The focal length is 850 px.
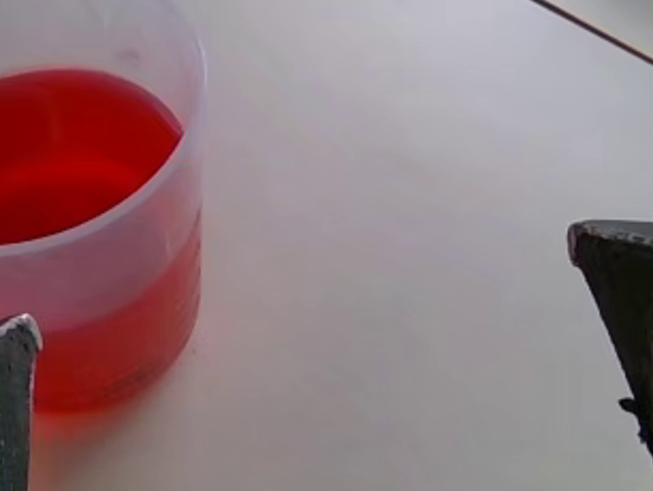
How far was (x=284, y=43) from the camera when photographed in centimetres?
31.3

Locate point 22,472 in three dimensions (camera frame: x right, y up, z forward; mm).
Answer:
(-34, -26, 92)

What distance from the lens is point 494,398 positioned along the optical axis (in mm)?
259

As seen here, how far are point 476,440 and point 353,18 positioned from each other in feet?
0.546

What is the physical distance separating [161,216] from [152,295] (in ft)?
0.100

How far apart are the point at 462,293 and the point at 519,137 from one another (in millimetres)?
70

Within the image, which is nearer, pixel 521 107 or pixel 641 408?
pixel 641 408

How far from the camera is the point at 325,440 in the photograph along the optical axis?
0.239 m

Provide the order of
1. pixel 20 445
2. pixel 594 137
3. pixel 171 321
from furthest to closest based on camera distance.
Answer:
pixel 594 137 → pixel 171 321 → pixel 20 445

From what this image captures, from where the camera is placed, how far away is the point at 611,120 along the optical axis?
0.322 meters

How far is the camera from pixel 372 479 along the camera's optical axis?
0.237 metres

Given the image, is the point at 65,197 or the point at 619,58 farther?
the point at 619,58

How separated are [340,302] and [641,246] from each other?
17.8 cm

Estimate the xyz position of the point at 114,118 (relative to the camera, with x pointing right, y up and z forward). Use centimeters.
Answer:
(-5.7, 3.4, 22.1)

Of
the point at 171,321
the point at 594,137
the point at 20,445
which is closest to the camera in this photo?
the point at 20,445

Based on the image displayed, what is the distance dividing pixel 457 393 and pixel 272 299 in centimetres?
6.2

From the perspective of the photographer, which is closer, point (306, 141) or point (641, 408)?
point (641, 408)

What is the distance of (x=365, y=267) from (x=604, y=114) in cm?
11.7

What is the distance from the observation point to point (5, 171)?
22.0cm

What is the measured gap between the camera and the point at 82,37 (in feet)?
0.704

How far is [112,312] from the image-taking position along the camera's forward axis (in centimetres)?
19.5

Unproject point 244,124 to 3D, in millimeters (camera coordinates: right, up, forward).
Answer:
(-29, 41, 290)

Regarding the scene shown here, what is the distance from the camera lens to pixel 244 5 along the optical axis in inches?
12.58
